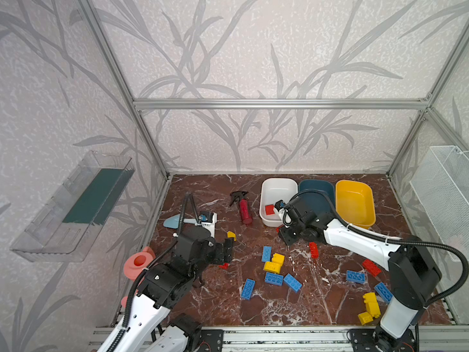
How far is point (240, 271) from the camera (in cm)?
90.4
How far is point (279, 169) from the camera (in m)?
1.266
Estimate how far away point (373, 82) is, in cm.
92.0
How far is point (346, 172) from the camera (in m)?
1.262
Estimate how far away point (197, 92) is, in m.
0.941
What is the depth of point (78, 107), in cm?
71.5
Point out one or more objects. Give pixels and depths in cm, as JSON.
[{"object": "yellow square brick", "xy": [277, 257], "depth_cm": 91.1}, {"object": "yellow curved brick", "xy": [273, 267], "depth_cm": 89.2}, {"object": "blue brick", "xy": [248, 290], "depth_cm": 83.8}, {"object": "blue brick upright", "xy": [266, 252], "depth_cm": 95.0}, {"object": "yellow small brick", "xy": [365, 317], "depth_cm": 77.5}, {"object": "blue brick", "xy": [294, 284], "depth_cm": 86.0}]
